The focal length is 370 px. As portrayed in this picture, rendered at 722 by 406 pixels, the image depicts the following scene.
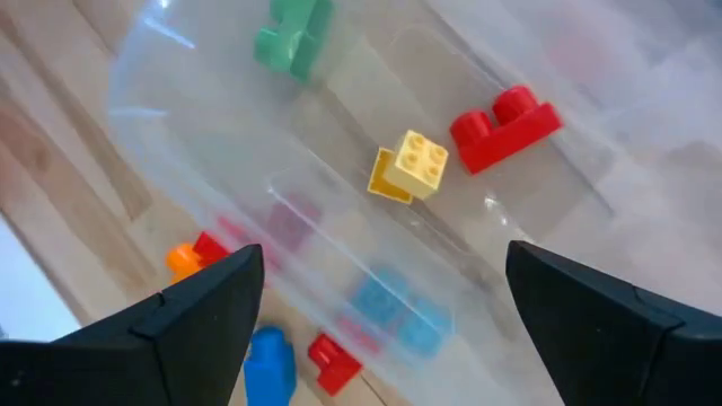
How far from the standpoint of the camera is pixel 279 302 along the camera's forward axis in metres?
0.309

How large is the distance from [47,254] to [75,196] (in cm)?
6.4

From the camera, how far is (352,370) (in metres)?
0.272

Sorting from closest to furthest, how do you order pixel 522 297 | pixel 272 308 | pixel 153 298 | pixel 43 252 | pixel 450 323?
pixel 153 298
pixel 522 297
pixel 450 323
pixel 272 308
pixel 43 252

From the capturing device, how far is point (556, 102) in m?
0.260

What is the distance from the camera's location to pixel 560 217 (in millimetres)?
268

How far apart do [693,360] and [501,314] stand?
9.59 inches

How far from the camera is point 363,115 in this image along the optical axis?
28.2 cm

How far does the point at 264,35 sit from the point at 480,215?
205mm

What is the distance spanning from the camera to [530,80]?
26.1cm

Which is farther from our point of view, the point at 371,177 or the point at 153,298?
the point at 371,177

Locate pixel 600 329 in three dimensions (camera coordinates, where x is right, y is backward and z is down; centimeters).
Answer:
(4.8, -7.2, 2.5)

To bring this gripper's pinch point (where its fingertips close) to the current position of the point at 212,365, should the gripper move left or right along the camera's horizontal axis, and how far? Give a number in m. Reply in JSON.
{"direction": "left", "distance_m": 0.041}

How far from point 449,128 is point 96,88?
29.9cm

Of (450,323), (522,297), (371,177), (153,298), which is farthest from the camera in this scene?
(450,323)

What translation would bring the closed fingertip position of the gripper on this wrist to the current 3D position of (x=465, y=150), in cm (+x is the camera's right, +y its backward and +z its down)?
(5.9, -13.2, -5.2)

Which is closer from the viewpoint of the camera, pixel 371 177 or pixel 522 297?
pixel 522 297

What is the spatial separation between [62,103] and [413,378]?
383 mm

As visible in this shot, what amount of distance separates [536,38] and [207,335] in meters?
0.280

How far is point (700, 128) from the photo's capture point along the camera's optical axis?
0.813 feet

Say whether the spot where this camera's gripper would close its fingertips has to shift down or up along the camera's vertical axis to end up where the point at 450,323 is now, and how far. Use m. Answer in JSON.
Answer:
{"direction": "down", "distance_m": 0.077}

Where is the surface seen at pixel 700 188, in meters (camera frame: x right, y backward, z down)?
(0.236, -0.252, -0.009)

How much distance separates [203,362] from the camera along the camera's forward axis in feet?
0.236

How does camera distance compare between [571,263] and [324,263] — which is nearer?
[571,263]

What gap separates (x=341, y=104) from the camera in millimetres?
283

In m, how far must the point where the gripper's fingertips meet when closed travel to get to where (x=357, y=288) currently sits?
0.195

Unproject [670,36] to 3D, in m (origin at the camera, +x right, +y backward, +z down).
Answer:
(0.210, -0.245, -0.111)
